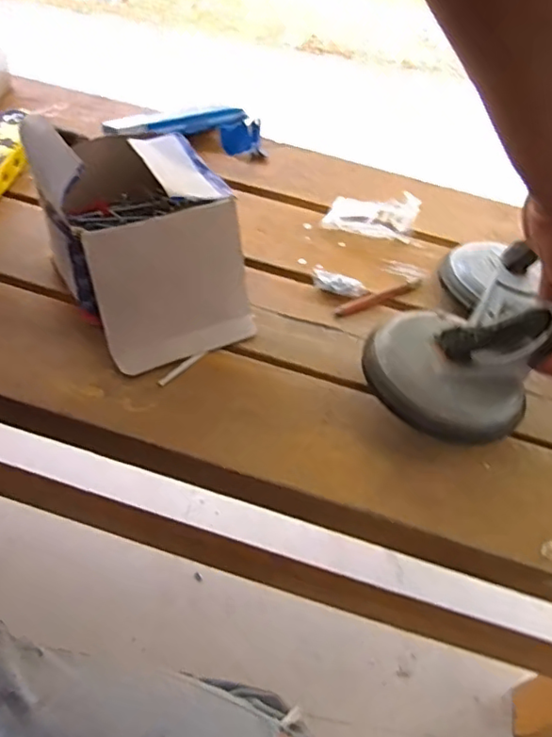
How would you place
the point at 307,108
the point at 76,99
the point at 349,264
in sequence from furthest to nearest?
the point at 307,108, the point at 76,99, the point at 349,264

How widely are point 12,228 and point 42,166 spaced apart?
0.514 feet

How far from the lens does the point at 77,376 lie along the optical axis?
407 millimetres

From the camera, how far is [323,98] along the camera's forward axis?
220.4 centimetres

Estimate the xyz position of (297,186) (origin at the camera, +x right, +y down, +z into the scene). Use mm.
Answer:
(22, -189, 595)

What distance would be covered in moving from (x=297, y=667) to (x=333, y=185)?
569 mm

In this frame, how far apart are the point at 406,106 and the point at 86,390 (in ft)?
6.843

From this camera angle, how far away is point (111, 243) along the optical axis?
1.274 ft

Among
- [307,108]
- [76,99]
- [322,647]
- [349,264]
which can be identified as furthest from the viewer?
[307,108]

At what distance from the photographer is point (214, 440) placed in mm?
388

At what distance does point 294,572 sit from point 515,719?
369 mm

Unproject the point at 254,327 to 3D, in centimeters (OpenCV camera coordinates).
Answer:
(-1.7, -3.3, 45.7)

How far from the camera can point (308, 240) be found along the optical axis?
0.540 metres

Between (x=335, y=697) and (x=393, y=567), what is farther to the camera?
(x=393, y=567)

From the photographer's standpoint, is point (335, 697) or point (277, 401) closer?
point (277, 401)

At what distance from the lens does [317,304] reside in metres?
0.490

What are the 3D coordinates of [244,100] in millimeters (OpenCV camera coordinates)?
(-124, -1056, 2266)

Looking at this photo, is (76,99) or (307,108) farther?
(307,108)

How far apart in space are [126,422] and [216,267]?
0.445ft

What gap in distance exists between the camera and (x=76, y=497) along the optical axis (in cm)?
54.5

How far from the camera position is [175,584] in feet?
2.404

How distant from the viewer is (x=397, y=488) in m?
0.384

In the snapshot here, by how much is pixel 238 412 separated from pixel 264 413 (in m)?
0.018
